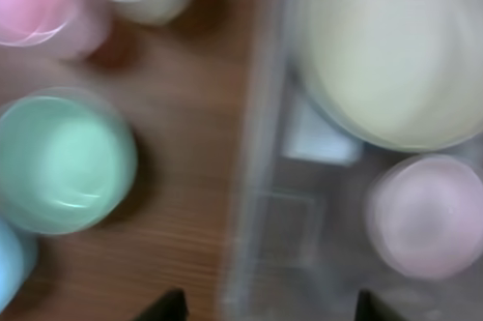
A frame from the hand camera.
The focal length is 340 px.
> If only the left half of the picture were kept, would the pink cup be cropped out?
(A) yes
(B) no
B
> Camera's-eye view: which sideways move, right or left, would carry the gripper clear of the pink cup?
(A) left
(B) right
B
